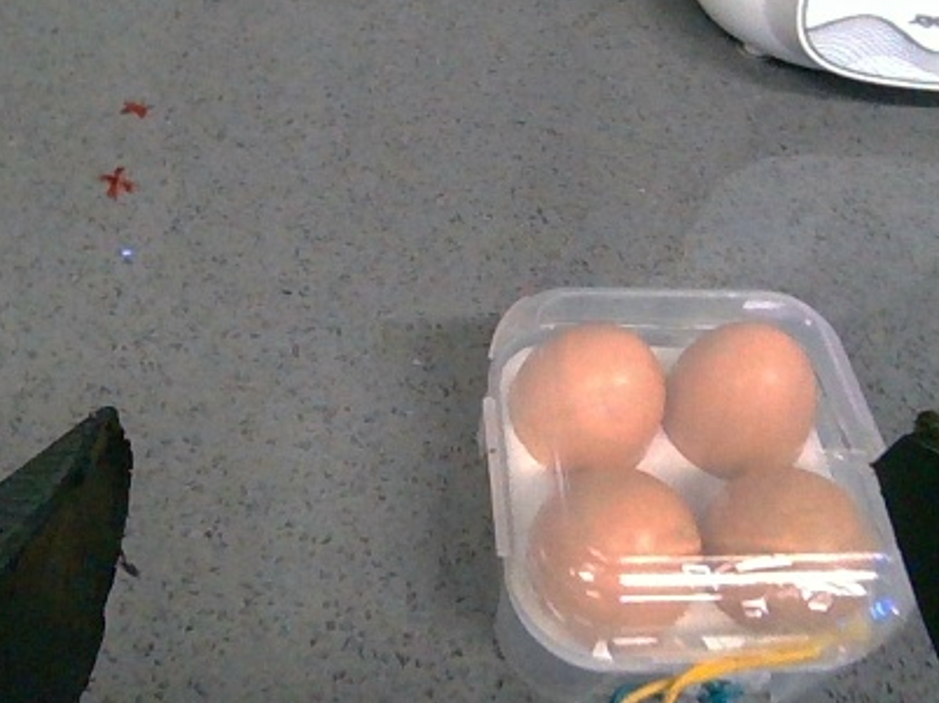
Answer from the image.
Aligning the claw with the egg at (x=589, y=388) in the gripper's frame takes 35 millimetres right and 84 millimetres down.
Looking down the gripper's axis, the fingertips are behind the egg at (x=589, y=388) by 116 millimetres.
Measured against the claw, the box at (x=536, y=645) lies right.
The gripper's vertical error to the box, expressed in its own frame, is 127 millimetres down.
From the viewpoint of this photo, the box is 226 millimetres away.
